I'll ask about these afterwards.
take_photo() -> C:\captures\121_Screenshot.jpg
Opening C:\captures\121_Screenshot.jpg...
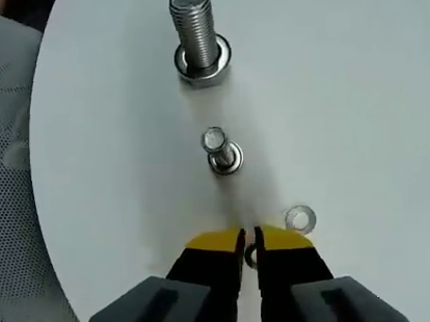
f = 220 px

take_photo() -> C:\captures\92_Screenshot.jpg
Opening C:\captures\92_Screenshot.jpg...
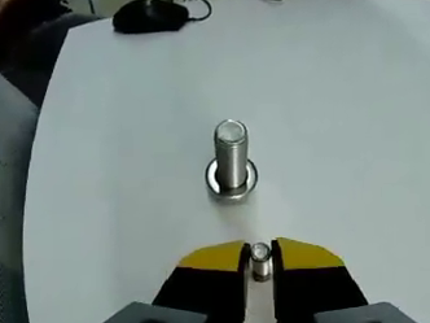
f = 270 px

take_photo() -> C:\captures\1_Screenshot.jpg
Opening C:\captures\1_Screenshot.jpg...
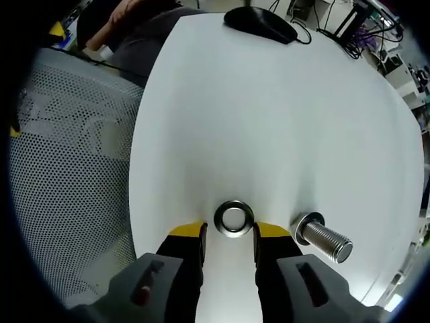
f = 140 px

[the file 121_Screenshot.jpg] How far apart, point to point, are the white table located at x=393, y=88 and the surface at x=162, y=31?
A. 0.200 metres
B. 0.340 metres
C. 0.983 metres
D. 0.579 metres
A

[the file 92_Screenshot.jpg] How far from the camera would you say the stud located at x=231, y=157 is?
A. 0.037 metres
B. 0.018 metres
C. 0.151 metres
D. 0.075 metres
C

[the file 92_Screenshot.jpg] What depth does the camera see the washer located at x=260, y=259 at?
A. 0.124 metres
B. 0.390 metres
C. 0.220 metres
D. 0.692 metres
A

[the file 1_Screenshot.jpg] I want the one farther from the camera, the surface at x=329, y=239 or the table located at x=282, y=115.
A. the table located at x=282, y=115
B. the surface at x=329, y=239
A

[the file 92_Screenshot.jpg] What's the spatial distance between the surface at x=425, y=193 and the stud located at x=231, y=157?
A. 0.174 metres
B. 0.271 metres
A

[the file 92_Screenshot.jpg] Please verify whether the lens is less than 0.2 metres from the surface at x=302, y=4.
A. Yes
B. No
B

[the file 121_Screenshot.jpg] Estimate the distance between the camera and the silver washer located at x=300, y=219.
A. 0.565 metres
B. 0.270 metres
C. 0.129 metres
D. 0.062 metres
C

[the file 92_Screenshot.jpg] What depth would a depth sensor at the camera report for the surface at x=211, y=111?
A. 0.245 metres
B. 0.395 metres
A

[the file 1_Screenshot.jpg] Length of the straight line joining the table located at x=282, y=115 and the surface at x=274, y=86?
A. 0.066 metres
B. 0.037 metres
B

